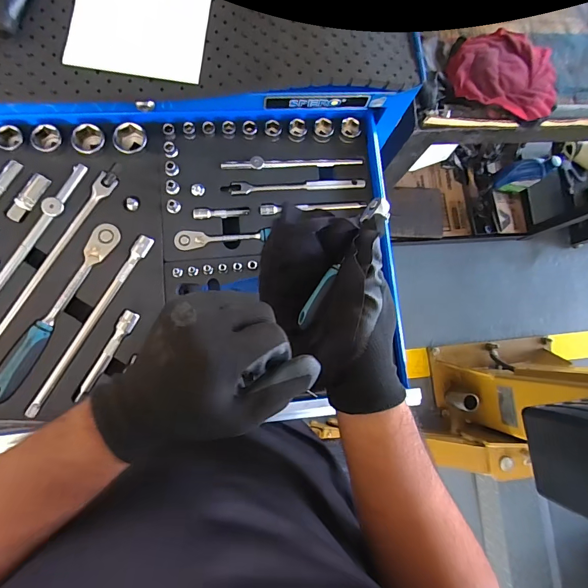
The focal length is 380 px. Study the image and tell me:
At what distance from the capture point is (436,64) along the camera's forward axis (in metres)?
0.629

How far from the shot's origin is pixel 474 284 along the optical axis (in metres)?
1.534

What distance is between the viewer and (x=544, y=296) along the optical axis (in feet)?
5.068

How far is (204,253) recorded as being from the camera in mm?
494

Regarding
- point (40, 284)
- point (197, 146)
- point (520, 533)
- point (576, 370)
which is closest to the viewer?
point (40, 284)

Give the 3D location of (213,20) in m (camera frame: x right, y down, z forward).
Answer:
(-0.097, -0.328, 0.451)

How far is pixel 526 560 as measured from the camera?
1407 mm

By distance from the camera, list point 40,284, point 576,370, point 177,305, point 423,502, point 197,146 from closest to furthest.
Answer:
point 177,305 → point 423,502 → point 40,284 → point 197,146 → point 576,370

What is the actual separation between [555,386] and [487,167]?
0.899 meters

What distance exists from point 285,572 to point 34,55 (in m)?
0.560

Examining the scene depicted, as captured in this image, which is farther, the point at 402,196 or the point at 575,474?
the point at 402,196

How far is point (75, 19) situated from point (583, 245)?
73.89 inches

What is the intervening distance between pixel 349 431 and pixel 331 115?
1.408 ft

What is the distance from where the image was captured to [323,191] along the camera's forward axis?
0.524 m

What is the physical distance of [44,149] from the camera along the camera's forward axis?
484 millimetres

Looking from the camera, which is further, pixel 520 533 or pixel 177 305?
pixel 520 533

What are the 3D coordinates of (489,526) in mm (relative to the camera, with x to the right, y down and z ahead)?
(739, 881, 1420)

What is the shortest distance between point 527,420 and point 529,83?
0.612 m

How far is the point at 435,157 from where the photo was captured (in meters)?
1.433

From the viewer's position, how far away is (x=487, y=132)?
2.101 feet

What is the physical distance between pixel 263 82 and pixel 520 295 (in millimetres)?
1469

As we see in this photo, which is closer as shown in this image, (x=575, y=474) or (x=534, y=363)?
(x=575, y=474)

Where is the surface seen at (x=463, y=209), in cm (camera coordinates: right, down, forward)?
(67.5, -33.5, 149.3)
